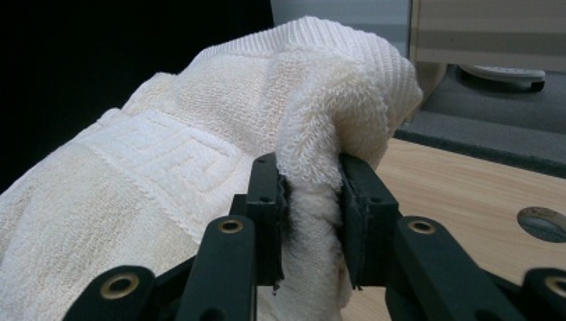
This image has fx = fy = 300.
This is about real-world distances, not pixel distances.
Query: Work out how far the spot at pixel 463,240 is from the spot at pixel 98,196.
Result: Somewhere around 35.1 cm.
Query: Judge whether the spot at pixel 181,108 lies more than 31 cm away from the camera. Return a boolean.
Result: False
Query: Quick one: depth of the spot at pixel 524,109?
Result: About 140.2 cm from the camera.
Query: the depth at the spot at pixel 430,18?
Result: The camera is 118.3 cm from the spot at pixel 430,18.
